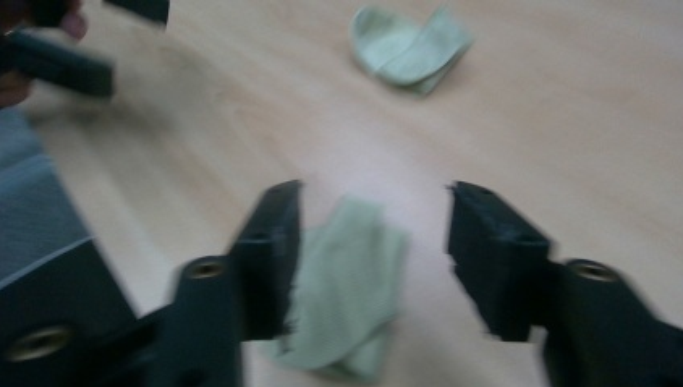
Query: Which is the far one, the spot at (x=390, y=253) or the spot at (x=546, y=269)?
Result: the spot at (x=390, y=253)
Query: the camera and the spot at (x=84, y=170) more than 0.1 metres apart? Write 1 for yes and 0 for no.
Result: 1
Query: Which one is more in the foreground, the spot at (x=199, y=177) or the spot at (x=526, y=313)?
Result: the spot at (x=526, y=313)
Query: Report the point-to-point distance between the spot at (x=526, y=313) and the spot at (x=513, y=321). (Unit: m)
Result: ~0.003 metres
Query: Which object, the spot at (x=513, y=321) or the spot at (x=102, y=148), has more distance to the camera?
Result: the spot at (x=102, y=148)
Query: Find the real distance, not the image one, between the spot at (x=84, y=170) and the spot at (x=546, y=269). (Unit: m)
Result: ~0.280 metres
